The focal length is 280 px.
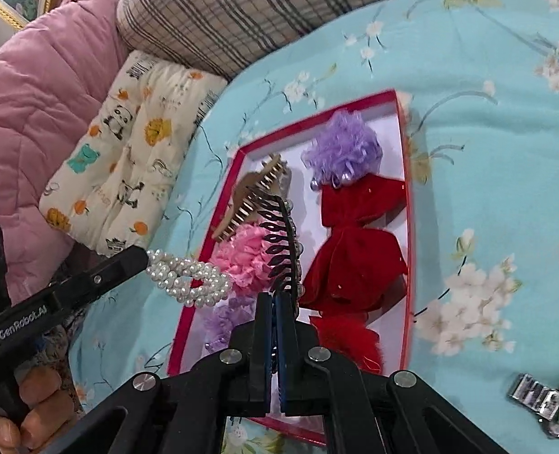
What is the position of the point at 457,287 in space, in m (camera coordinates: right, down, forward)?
(0.113, 0.038, 0.148)

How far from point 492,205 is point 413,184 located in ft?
0.22

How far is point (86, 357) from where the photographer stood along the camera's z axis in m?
0.41

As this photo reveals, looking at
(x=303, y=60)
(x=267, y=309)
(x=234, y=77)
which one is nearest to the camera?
(x=267, y=309)

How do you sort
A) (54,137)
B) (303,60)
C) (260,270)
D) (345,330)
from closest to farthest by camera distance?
(345,330) → (260,270) → (303,60) → (54,137)

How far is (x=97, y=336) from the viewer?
1.376 ft

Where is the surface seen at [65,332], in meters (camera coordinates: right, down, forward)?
(-0.490, 0.244, 0.469)

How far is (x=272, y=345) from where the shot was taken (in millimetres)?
91

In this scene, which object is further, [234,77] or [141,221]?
[234,77]

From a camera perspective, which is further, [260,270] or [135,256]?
[260,270]

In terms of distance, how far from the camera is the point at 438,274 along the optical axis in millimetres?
161

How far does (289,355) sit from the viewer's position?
0.262 feet

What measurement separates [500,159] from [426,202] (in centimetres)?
7.4

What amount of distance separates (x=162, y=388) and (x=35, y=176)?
1.759 ft

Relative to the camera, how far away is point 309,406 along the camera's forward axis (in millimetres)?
66

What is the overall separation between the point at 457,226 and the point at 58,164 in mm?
608

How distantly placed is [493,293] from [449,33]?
26.0 centimetres

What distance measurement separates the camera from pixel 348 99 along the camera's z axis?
0.920 ft

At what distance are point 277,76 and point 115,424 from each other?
435 mm

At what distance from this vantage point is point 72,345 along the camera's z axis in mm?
482

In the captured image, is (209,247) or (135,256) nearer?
(135,256)

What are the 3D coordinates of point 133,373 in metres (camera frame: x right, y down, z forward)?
(-0.196, 0.198, 0.303)

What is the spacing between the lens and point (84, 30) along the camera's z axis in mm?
395
